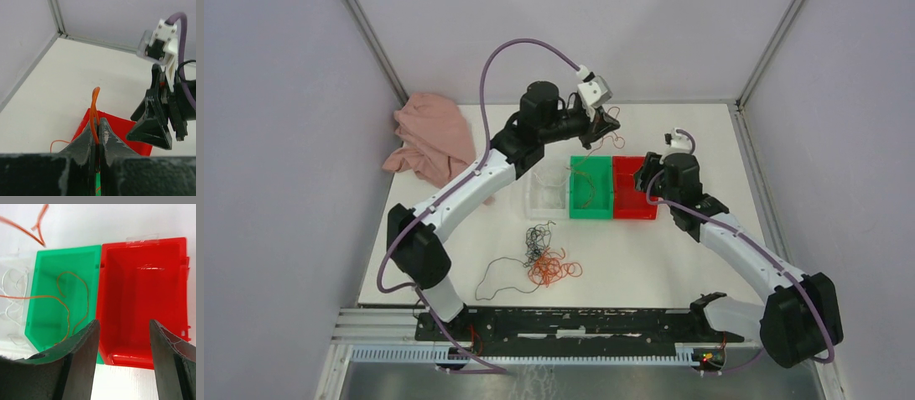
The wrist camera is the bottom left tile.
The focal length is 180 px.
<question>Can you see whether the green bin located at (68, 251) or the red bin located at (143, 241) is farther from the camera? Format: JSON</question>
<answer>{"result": "green bin"}</answer>
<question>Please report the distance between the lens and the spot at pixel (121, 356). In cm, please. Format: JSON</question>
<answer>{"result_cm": 25}</answer>
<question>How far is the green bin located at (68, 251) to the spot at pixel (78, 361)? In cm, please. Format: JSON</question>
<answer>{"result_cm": 24}</answer>
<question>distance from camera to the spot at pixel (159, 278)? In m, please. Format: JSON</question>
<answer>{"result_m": 0.29}</answer>
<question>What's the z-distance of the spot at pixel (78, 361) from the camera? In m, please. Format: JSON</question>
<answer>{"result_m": 0.08}</answer>
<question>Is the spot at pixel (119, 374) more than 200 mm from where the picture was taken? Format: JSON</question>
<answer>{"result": true}</answer>
